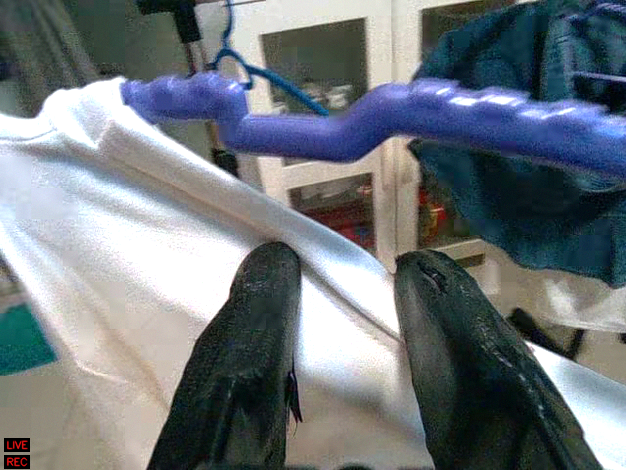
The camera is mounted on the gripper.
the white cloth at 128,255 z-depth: 11.7 centimetres
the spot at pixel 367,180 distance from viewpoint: 103.2 centimetres
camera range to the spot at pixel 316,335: 9.3 centimetres
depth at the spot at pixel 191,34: 37.6 centimetres
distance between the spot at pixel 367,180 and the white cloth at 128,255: 94.5 centimetres
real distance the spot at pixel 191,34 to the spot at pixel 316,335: 37.5 centimetres
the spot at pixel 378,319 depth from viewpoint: 9.4 centimetres
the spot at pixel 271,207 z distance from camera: 9.5 centimetres
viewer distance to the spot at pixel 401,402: 9.0 centimetres
